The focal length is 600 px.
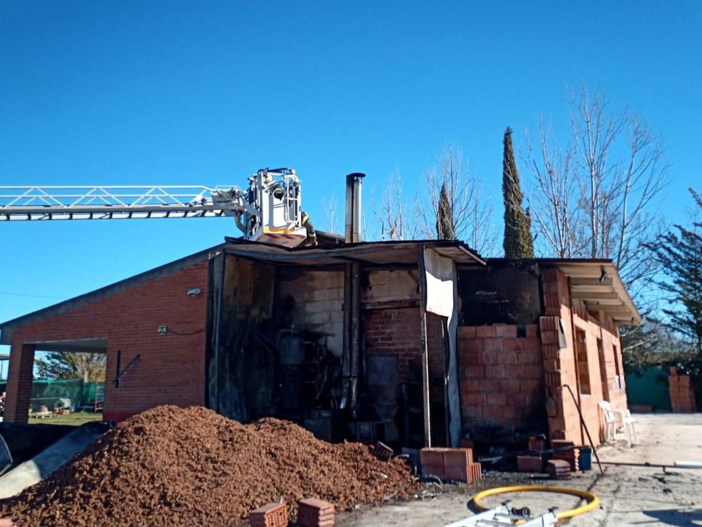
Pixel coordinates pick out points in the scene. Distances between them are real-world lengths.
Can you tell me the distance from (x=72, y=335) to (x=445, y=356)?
8459mm

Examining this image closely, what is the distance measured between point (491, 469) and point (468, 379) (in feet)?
5.34

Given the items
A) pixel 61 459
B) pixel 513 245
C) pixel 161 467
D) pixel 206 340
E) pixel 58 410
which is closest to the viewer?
pixel 161 467

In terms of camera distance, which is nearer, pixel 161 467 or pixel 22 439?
pixel 161 467

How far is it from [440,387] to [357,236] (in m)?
4.05

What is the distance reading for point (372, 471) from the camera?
8.04 metres

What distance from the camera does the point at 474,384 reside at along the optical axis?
33.5 feet

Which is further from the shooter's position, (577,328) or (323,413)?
(577,328)

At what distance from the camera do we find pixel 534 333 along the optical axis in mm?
9969

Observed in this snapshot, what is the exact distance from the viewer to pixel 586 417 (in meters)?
11.2

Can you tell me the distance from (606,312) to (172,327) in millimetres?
12101

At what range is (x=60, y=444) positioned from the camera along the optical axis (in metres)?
9.55

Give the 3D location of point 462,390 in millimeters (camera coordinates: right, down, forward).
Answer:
(1904, 2167, 10248)

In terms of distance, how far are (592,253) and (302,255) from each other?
18.2 m

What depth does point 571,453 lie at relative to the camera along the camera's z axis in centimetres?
876

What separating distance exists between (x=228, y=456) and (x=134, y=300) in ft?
19.8

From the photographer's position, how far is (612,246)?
25350 millimetres

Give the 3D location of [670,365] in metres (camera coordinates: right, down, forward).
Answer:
(13.70, 4.35, 25.63)

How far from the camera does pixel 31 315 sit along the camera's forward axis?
1412 cm

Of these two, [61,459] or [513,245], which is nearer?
[61,459]

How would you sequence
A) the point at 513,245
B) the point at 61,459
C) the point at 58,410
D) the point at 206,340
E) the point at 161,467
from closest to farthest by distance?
the point at 161,467, the point at 61,459, the point at 206,340, the point at 513,245, the point at 58,410

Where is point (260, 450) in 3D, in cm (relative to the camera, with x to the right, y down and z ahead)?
(-116, 241, 774)

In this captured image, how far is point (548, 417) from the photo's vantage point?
9.54 meters
